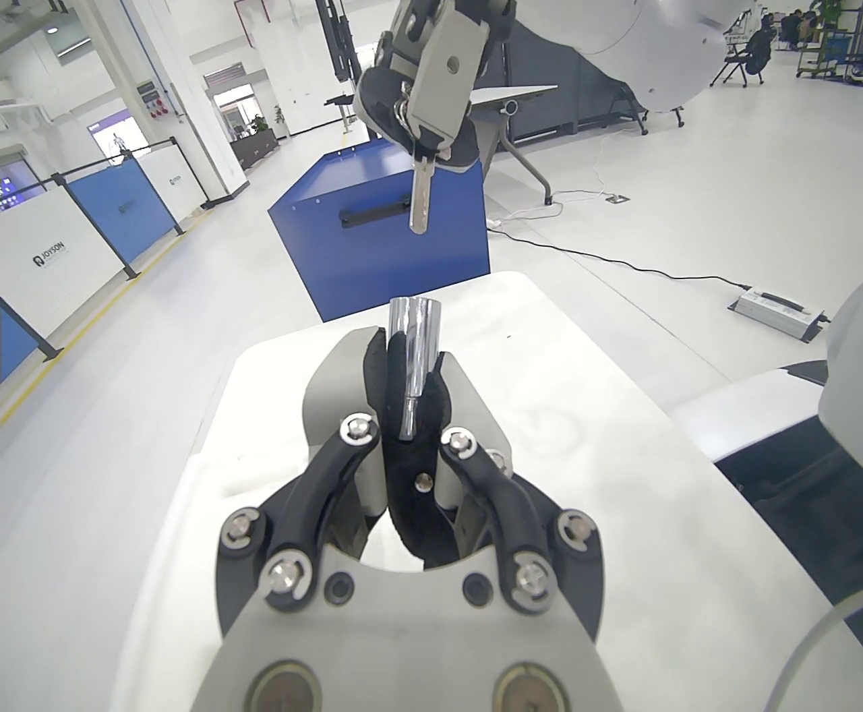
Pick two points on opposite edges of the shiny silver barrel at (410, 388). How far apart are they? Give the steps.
True size ≈ 5.2 cm
Endpoints: (407, 440), (416, 296)
Size in pixels = √((416 - 407)² + (440 - 296)²) = 144 px
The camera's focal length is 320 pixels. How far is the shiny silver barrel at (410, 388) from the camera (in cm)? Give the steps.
Depth = focal length × true size / size in pixels = 320 × 5.2 / 144 = 11.6 cm
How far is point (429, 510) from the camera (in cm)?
10.4
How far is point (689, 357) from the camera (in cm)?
113.3
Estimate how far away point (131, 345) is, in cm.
223.0
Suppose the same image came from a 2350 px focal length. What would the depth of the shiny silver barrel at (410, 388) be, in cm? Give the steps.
Depth = focal length × true size / size in pixels = 2350 × 5.2 / 144 = 84.9 cm
